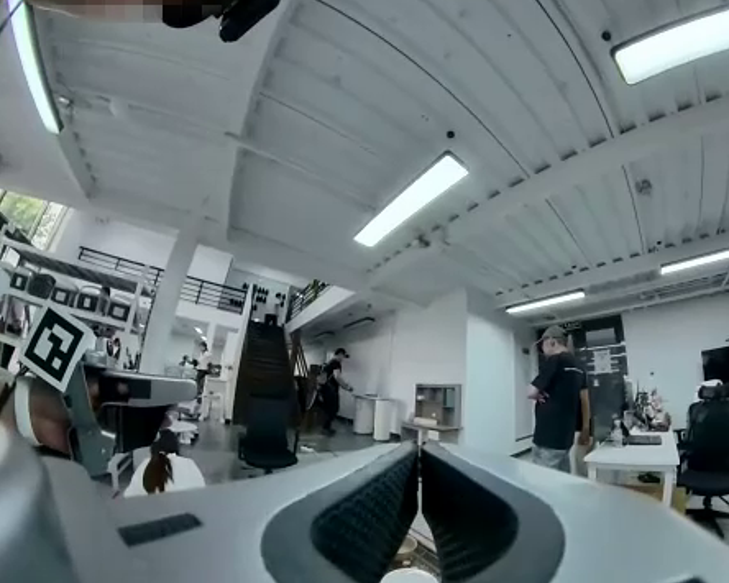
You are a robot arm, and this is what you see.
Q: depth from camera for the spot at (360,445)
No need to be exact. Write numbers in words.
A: eleven feet
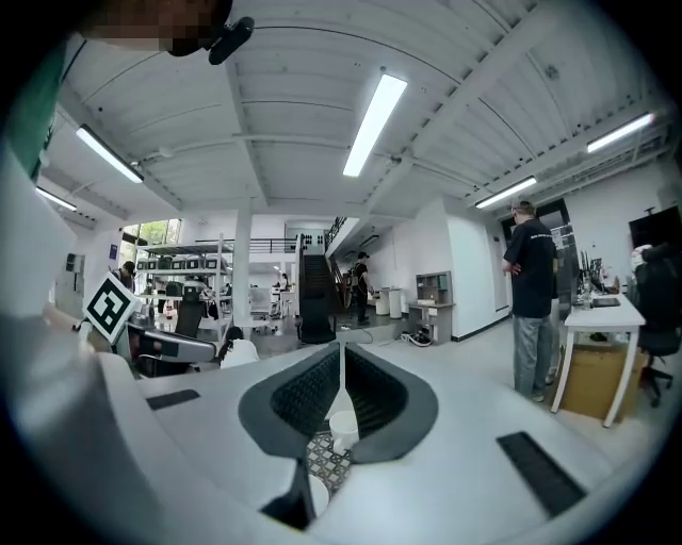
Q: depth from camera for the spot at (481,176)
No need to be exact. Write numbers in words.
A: seven feet
